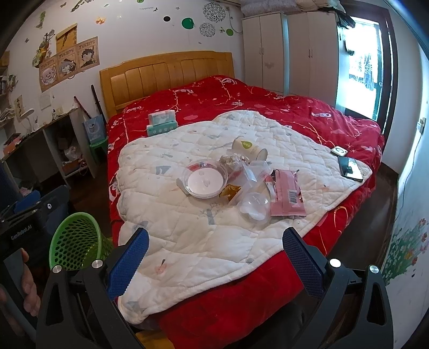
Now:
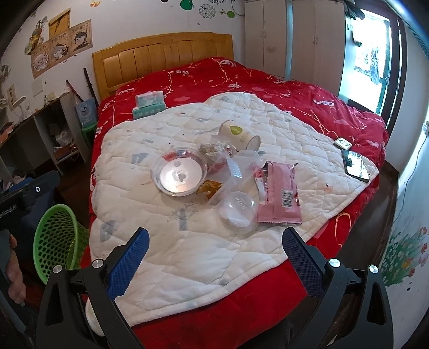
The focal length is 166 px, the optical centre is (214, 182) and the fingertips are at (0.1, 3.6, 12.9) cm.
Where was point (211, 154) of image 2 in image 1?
[230, 163]
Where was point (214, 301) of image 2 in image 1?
[244, 275]
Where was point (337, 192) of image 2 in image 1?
[333, 190]
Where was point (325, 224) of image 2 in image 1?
[325, 215]
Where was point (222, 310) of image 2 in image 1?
[251, 281]
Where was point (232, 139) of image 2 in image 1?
[244, 152]
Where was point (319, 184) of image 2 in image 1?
[318, 185]
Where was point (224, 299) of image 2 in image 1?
[252, 273]
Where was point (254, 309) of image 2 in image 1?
[276, 279]
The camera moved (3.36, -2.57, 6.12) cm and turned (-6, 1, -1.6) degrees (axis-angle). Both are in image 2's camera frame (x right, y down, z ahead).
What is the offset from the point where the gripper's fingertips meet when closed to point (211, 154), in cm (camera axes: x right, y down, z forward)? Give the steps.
In image 1: (230, 163)
Lens distortion: small
With the camera's turn undone = (230, 163) rotated by (6, -1, 1.6) degrees = (228, 146)
Disparity in x = 228 - 211 = 17 px
Pixels from centre = 228 - 214 = 14 px
Depth = (focal length × move right - pixels from centre × move ahead) / disparity = (166 × 3.36 - 14 × 6.12) / 17 = (557.76 - 85.68) / 17 = 472.08 / 17 = 27.8 cm
Right of the camera ≈ -0.4 cm
Down from the camera ≈ -4.9 cm
From the fingertips = (right, down, depth) - fingertips = (-0.4, -4.9, 27.8) - (0.1, 3.6, 12.9) = (-0.5, -8.5, 14.9) cm
Between the fingers? no
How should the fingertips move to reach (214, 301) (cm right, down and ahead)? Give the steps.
In image 1: (244, 275)
Lens distortion: too large to triangulate
Depth ≈ 14.8 cm
Right of the camera ≈ 0.0 cm
Down from the camera ≈ 13.0 cm
From the fingertips = (right, down, depth) - fingertips = (0.0, 13.0, 14.8) - (0.1, 3.6, 12.9) = (-0.1, 9.4, 1.9) cm
Between the fingers? no
